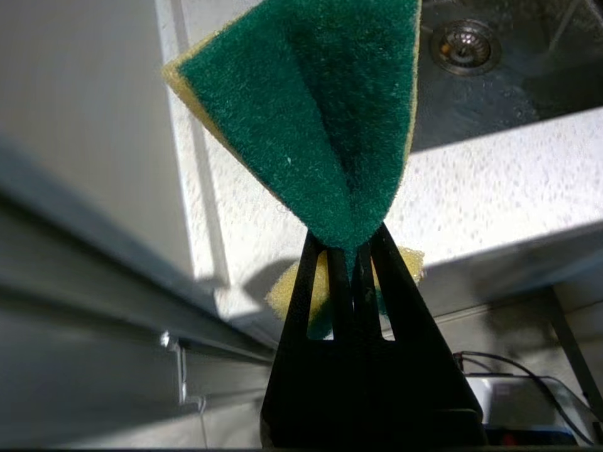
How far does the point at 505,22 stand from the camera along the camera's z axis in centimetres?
69.5

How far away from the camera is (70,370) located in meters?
0.194

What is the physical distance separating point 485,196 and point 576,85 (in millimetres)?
451

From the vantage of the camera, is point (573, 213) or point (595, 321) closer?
point (573, 213)

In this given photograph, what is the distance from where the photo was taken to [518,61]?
2.165 ft

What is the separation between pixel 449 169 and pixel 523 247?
9.0 centimetres

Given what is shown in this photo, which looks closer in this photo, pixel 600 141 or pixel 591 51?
pixel 600 141

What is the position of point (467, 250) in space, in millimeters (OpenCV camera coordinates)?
(134, 20, 326)

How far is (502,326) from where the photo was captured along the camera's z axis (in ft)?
3.360

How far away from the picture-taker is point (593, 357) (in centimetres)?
91.9

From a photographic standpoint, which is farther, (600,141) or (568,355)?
(568,355)

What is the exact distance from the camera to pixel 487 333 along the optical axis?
40.18 inches

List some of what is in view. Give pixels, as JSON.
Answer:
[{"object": "green-and-yellow sponge", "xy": [313, 125]}]

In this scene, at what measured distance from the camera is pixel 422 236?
13.12 inches

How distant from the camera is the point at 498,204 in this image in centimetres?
33.9

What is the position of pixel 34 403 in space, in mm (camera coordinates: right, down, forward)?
(-112, 74, 171)

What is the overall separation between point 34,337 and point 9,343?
14mm

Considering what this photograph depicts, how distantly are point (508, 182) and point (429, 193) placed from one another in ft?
0.225
